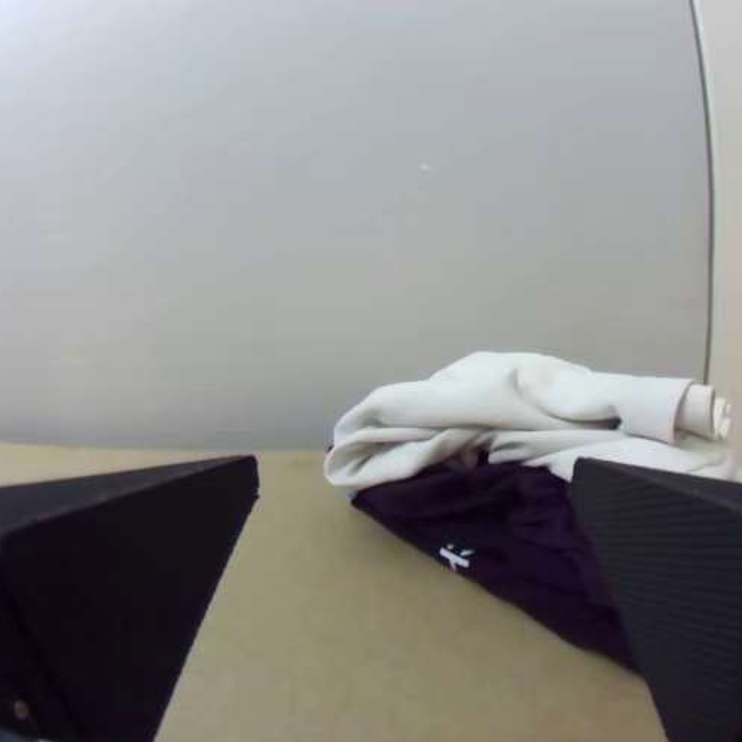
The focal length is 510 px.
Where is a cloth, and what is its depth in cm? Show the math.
Position in the image: (524, 408)
Edge pixels: (533, 354), (536, 465)
Span in pixels = sqrt((536 - 533)**2 + (465 - 354)**2) = 111 px
Physical span ~ 7.0 cm
Distance from the camera = focal length * physical span / span in pixels = 510 * 7.0 / 111 = 32.2 cm
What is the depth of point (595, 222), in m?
0.646
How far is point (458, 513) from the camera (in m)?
0.332
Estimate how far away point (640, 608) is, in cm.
7.5
